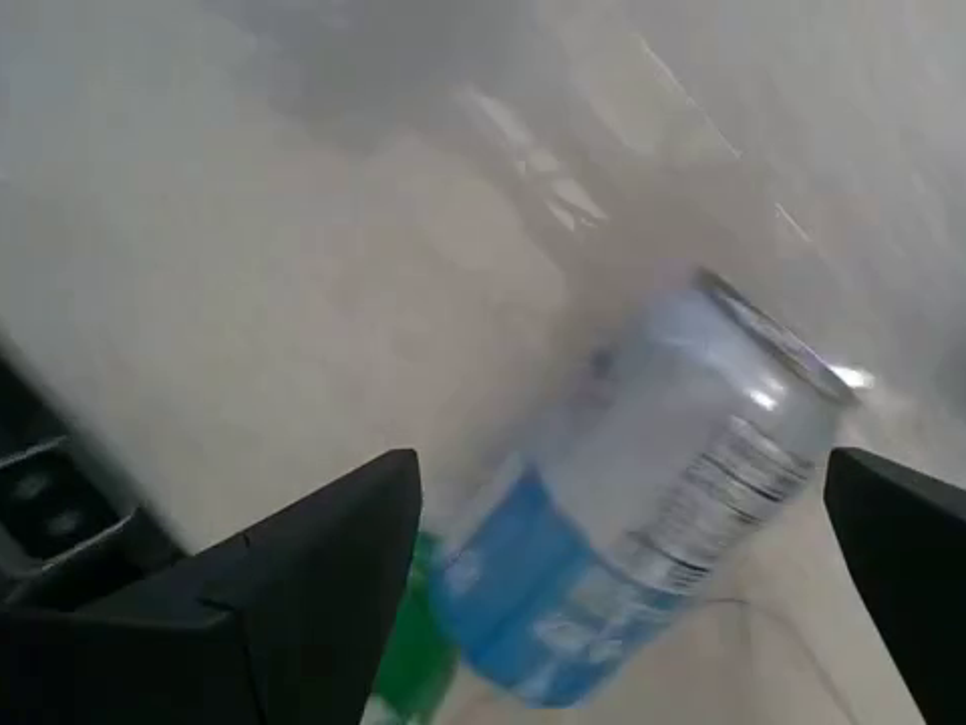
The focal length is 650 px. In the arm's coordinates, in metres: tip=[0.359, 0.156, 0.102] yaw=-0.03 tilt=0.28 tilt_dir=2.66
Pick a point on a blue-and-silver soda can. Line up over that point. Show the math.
Blue-and-silver soda can: pixel (640, 502)
Spot straight below the gripper: (649, 429)
Offset right in the picture: about -0.002 m
Offset up in the picture: about -0.015 m
Picture right, in the arm's axes = (cos(yaw), sin(yaw)) = (cos(-0.03), sin(-0.03)) = (1.000, -0.030)
Picture up, in the arm's axes = (-sin(yaw), cos(yaw)) = (0.030, 1.000)
Move = offset right * picture right + offset up * picture up = -0.002 * (1.000, -0.030) + (-0.015) * (0.030, 1.000) = (-0.002, -0.015) m
Target = tip + move = (0.359, 0.156) + (-0.002, -0.015) = (0.357, 0.141) m
Length of the move = sqrt((-0.002)^2 + (-0.015)^2) = 0.015 m
Lined up before the move (within 0.02 m)? 0.015 < 0.02, so yes
